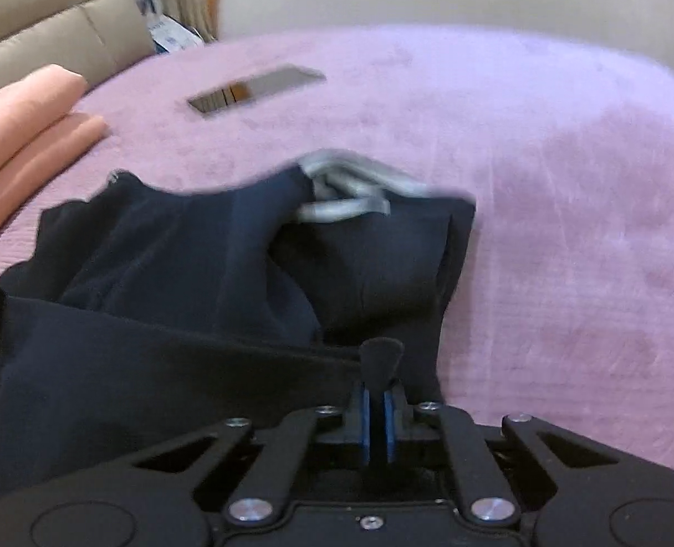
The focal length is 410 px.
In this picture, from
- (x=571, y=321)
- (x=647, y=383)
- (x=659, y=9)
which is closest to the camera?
(x=647, y=383)

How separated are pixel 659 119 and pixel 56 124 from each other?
112.7cm

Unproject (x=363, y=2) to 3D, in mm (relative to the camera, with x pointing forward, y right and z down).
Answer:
(1664, 97, -1308)

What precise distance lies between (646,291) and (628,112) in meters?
0.45

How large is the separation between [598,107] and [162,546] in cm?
74.1

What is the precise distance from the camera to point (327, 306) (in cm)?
24.9

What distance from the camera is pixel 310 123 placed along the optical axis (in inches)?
22.34

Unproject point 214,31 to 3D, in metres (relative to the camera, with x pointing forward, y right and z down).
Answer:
(1.938, -0.706, -1.347)

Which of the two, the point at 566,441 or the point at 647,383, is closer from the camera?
the point at 566,441

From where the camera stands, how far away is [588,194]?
363 millimetres

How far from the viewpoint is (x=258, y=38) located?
4.111 ft

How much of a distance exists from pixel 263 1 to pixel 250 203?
204.1cm

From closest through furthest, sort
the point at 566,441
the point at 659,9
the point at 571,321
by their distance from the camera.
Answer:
the point at 566,441 → the point at 571,321 → the point at 659,9

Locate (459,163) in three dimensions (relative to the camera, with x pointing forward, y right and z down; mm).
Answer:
(430, 134, -123)

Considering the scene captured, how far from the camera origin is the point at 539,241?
1.050 ft

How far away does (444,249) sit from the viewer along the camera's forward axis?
0.873 ft

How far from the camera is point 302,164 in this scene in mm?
342

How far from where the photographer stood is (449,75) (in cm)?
67.2

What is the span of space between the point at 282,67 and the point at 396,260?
30.30 inches

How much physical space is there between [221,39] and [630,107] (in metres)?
2.11

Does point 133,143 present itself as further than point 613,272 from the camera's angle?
Yes

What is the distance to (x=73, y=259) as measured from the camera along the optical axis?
12.00 inches

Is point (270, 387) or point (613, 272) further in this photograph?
point (613, 272)
